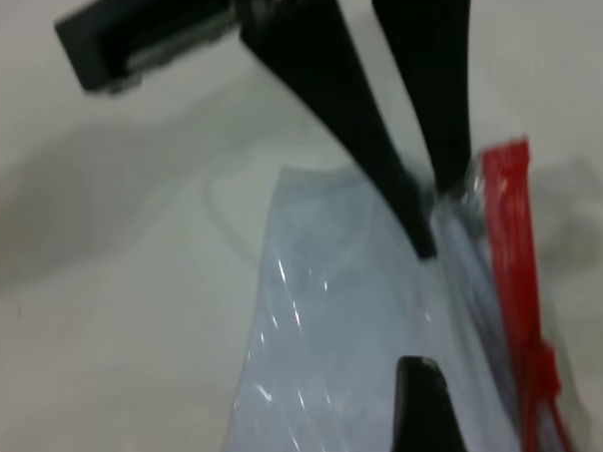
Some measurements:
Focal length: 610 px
Operator: Could you check which is nearer to the camera, the point at (148, 129) or the point at (176, 339)?
Robot: the point at (176, 339)
Operator: Could you check which is nearer to the camera, the point at (175, 142) or the point at (341, 346)?
Robot: the point at (341, 346)
Operator: Could you check which is nearer to the camera, the bag @ (333, 337) or the point at (71, 164)?
Robot: the bag @ (333, 337)
Operator: What distance is the point at (552, 223) from the camera at?
Robot: about 29.7 cm
Operator: Tell me the distance from the viewpoint to the point at (392, 293).
Robot: about 31.0 cm
Operator: The bag @ (333, 337) is how far from the point at (175, 142)?
Robot: about 18.6 cm
Operator: what's the real distance the point at (392, 293) to the point at (552, 223)
Robot: about 8.4 cm
